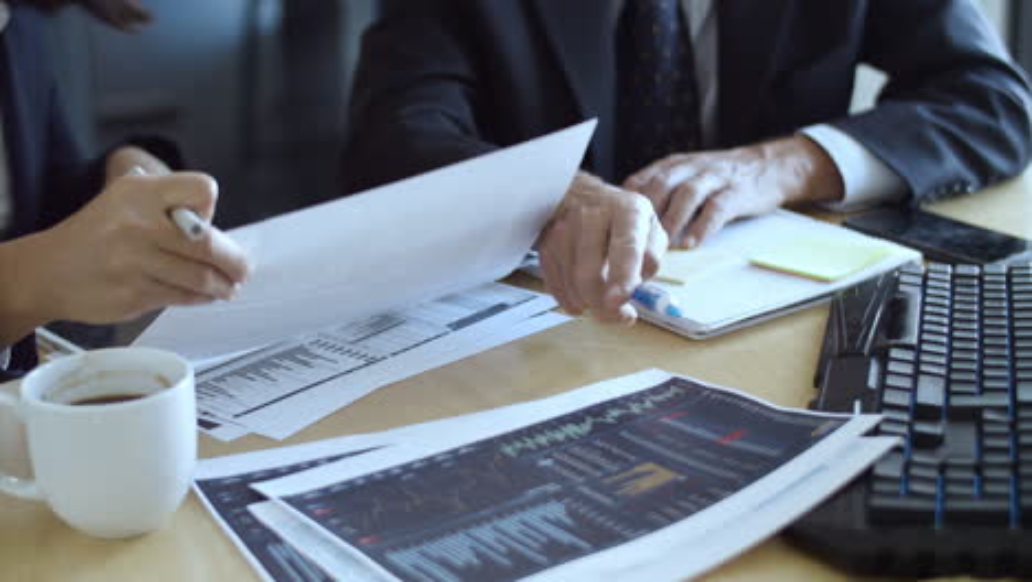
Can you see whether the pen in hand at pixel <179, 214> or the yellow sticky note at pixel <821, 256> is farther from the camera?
the yellow sticky note
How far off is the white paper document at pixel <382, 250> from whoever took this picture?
38 inches
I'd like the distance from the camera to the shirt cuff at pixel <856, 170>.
49 inches
